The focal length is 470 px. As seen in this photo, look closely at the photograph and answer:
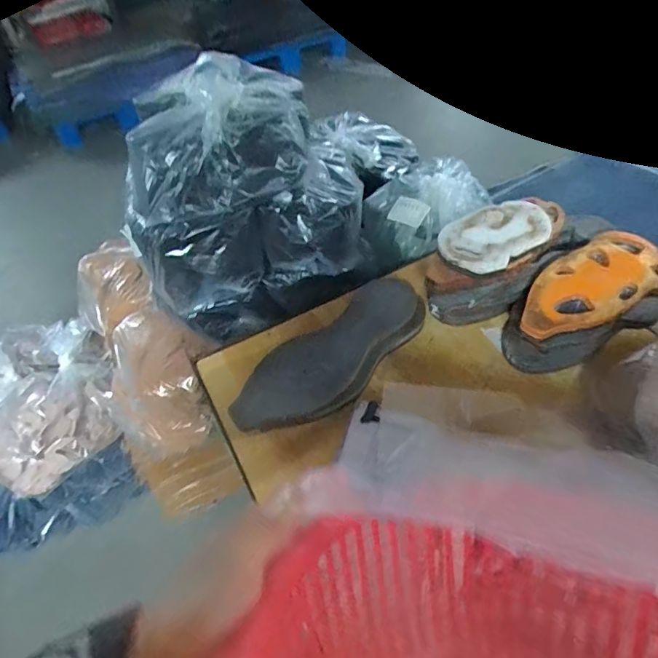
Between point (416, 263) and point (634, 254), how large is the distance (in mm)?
314

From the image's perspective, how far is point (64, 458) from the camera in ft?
3.452

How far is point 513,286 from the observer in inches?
26.21

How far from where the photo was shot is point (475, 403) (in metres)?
0.614

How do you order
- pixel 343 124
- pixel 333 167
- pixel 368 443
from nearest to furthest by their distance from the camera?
1. pixel 368 443
2. pixel 333 167
3. pixel 343 124

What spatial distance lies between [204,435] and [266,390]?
1.118 feet

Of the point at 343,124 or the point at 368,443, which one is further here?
the point at 343,124

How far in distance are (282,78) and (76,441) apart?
2.786ft

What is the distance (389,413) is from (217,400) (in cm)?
26.9

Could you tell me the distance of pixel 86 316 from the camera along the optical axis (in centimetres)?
100.4

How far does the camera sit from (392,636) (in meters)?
0.298

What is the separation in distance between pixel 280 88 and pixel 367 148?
0.376 meters

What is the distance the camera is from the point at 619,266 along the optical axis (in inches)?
25.40

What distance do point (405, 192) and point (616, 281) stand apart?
0.400 m

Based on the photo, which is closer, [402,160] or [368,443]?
[368,443]

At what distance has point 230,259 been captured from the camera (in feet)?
2.288

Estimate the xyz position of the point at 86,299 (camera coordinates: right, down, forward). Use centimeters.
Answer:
(-51.8, -6.3, 101.1)

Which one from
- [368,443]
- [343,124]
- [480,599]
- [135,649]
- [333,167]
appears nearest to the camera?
[135,649]

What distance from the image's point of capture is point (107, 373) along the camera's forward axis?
1137 millimetres

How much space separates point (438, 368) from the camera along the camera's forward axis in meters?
0.682

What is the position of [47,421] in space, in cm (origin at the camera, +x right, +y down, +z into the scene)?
(-60.7, 19.9, 101.9)

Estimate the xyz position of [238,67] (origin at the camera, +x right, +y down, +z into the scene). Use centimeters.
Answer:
(-12.9, -37.1, 67.1)

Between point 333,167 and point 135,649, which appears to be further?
point 333,167
